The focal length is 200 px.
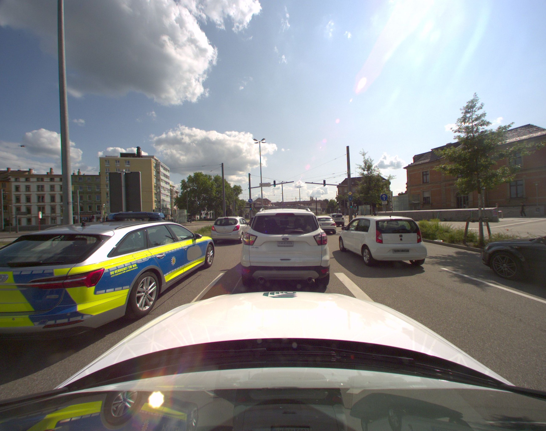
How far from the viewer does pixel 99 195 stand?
67.7 metres

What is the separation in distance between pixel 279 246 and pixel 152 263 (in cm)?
211

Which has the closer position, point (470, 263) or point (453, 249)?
point (470, 263)

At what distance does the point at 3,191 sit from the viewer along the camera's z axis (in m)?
62.4

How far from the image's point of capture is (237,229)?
35.4 ft

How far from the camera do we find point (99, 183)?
67741mm

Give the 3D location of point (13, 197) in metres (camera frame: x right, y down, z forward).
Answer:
(-81.16, -5.22, 63.04)

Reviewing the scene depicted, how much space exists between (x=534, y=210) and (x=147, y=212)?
39.3 metres

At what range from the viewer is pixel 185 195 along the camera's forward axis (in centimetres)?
7988

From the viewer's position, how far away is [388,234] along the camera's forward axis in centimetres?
566

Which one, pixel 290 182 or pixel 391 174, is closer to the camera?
pixel 391 174

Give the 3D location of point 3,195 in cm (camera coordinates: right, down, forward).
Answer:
(-8370, -568, 6256)

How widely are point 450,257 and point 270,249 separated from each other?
6.85 metres

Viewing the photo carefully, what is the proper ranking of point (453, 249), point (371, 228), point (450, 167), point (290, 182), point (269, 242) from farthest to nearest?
point (290, 182), point (450, 167), point (453, 249), point (371, 228), point (269, 242)

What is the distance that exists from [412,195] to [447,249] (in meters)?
33.2

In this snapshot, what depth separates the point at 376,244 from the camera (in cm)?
567

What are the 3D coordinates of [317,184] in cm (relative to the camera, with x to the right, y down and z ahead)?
(571, -416, 2837)

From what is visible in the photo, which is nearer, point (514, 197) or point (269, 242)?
point (269, 242)

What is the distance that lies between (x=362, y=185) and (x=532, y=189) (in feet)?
95.4

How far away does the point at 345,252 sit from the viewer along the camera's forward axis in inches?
315

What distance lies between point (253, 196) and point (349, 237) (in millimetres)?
21719

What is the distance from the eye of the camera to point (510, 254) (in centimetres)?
459

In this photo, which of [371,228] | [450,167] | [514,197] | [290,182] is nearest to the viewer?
[371,228]
